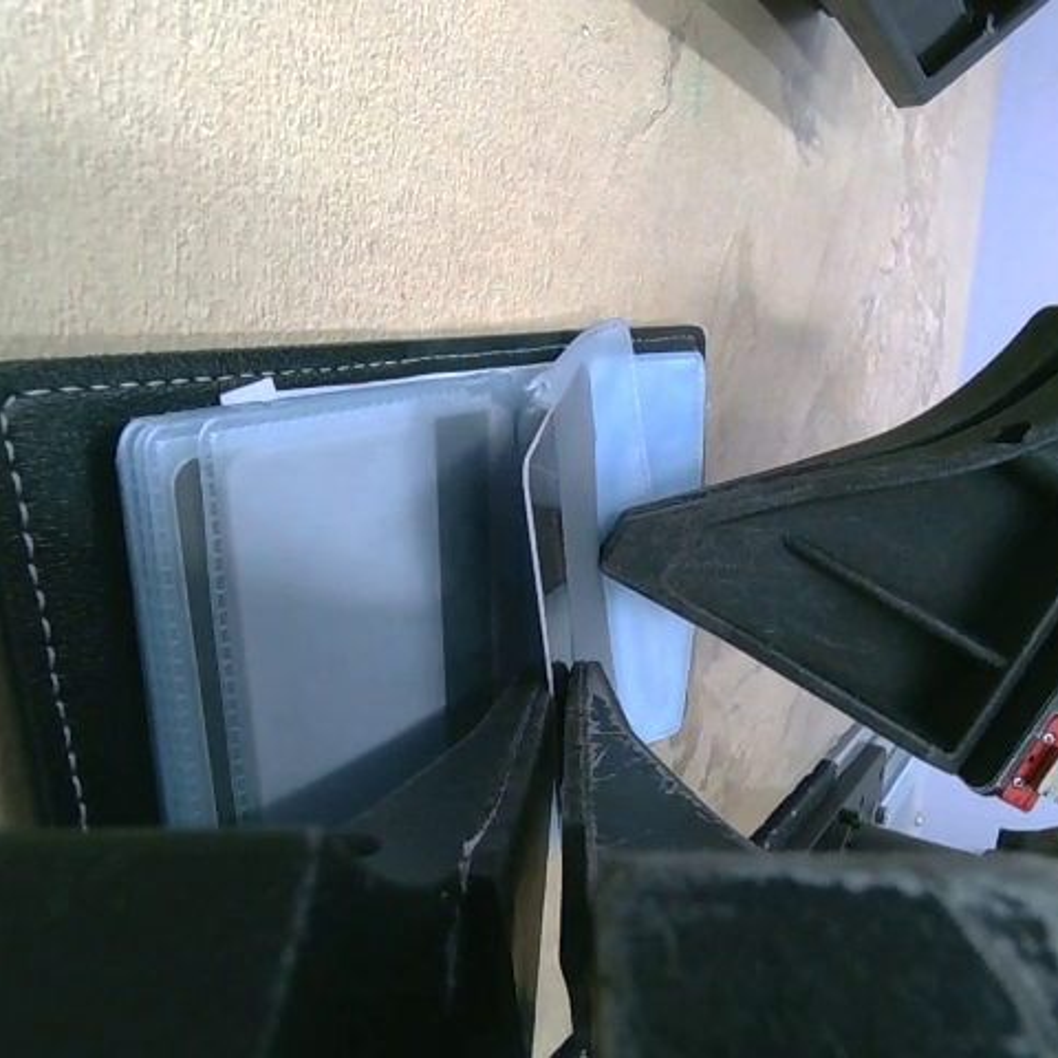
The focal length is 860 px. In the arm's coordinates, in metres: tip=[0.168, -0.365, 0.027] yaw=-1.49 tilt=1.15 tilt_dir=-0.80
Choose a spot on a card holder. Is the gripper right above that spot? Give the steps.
Card holder: at (40, 424)
Where the gripper would land: (481, 662)
Gap right in the image ≈ -0.073 m
Gap up in the image ≈ 0.048 m
Image right, in the arm's axes = (cos(yaw), sin(yaw)) = (cos(-1.49), sin(-1.49)) = (0.081, -0.997)
Image up, in the arm's axes = (-sin(yaw), cos(yaw)) = (0.997, 0.081)
Move = gap right × image right + gap up × image up = -0.073 × (0.081, -0.997) + 0.048 × (0.997, 0.081) = (0.042, 0.077) m
Target = tip + move = (0.168, -0.365) + (0.042, 0.077) = (0.210, -0.288) m
Distance to move = √(0.042² + 0.077²) = 0.088 m
Lined up (within 0.02 m)? 0.088 ≥ 0.02, so no
